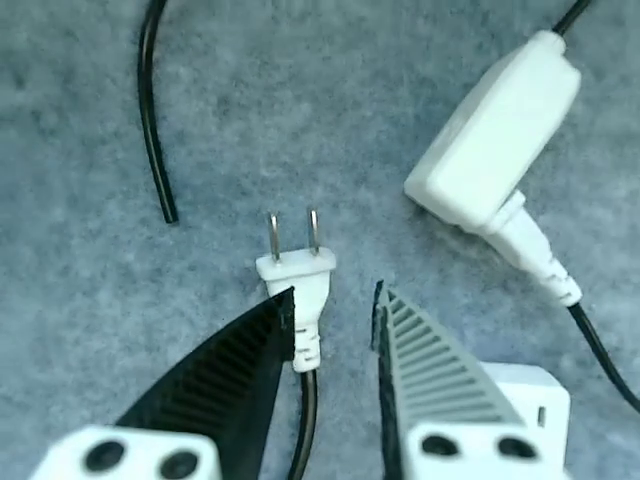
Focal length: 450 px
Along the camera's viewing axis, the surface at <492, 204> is 0.117 metres out.
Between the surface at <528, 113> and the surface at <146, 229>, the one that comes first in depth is the surface at <528, 113>.
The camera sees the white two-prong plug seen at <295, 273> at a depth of 0.137 metres.
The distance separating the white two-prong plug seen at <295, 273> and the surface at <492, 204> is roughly 0.059 metres.
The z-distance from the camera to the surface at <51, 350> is 0.150 metres.
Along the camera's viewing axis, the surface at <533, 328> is 0.150 metres out.
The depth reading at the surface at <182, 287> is 0.148 metres.
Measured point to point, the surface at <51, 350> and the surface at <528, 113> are 0.162 metres apart.
